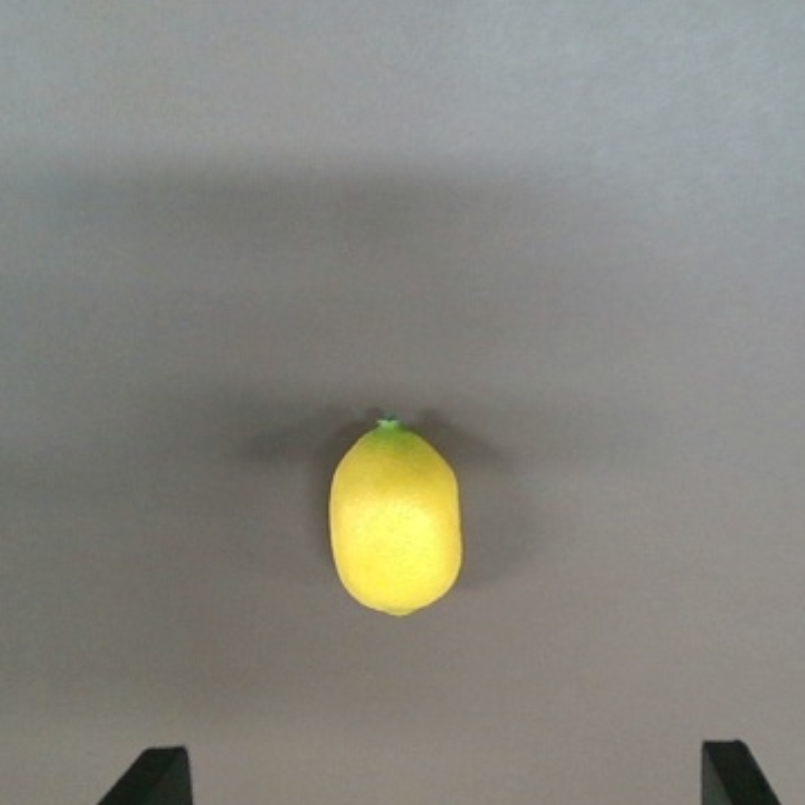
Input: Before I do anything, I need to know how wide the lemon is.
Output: Probably around 5.6 centimetres.
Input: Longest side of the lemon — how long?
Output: Roughly 8.8 centimetres.
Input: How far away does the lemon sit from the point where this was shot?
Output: Roughly 36.6 centimetres from the viewpoint.
